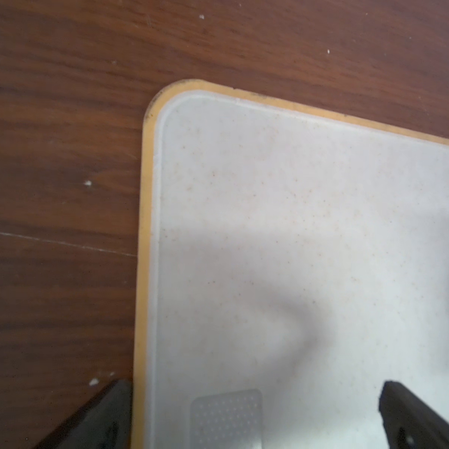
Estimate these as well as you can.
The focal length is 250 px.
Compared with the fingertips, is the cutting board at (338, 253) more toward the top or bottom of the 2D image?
Top.

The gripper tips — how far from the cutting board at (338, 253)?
About 7.0 centimetres.

